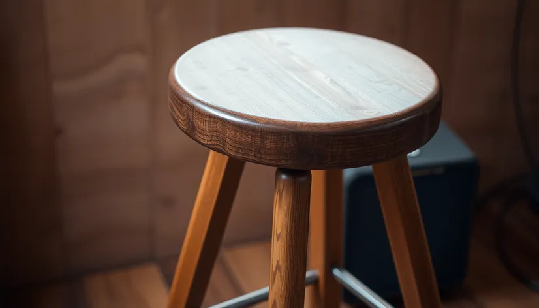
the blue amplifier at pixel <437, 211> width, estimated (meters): 0.29
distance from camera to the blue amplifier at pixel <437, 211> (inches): 61
